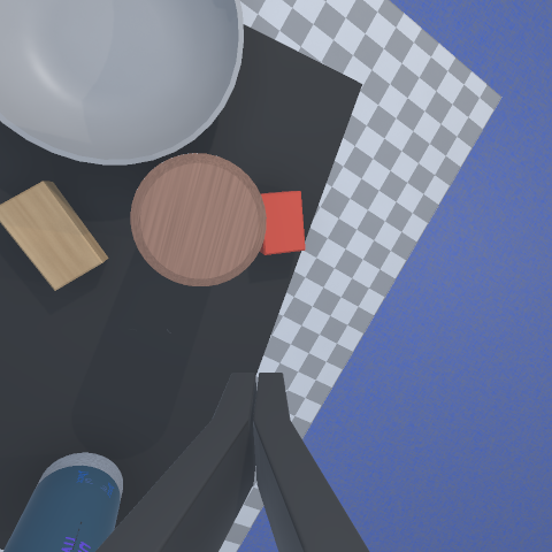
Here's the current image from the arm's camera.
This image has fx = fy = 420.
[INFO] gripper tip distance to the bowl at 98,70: 24.7cm
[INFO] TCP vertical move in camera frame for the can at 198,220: up
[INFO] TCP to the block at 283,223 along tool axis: 18.9cm
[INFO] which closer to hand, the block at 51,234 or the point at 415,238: the block at 51,234
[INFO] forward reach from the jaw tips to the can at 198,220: 7.6cm
